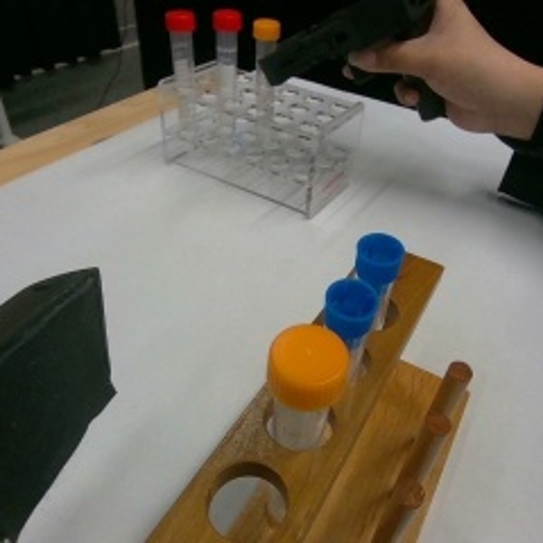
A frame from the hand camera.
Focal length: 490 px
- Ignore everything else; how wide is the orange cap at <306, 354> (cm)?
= 2.0
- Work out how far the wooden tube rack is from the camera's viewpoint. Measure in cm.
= 21.6
